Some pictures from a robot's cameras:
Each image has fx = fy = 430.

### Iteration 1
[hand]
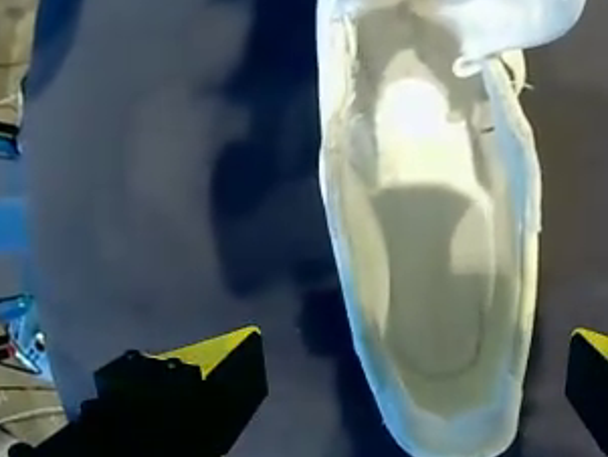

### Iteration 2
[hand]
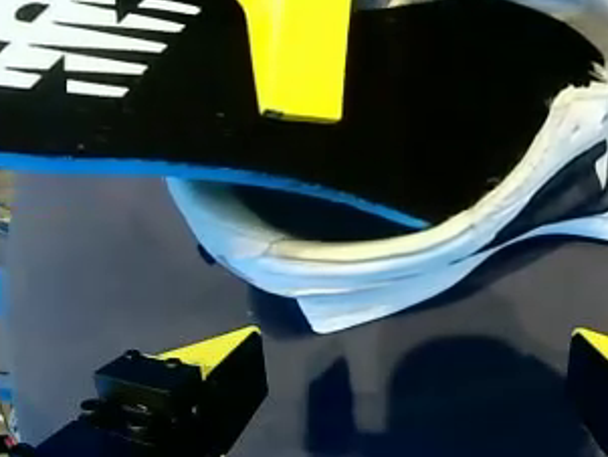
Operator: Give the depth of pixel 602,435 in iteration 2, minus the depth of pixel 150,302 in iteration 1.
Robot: -0.210 metres.
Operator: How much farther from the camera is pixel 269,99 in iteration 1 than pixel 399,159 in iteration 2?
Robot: 0.149 metres.
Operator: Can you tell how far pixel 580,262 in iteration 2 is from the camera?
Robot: Approx. 0.172 metres.
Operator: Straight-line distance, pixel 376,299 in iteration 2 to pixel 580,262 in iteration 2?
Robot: Approx. 0.101 metres.
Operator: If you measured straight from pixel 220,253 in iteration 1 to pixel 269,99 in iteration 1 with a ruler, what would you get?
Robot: Approx. 0.098 metres.
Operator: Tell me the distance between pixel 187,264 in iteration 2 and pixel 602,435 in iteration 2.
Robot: Approx. 0.221 metres.
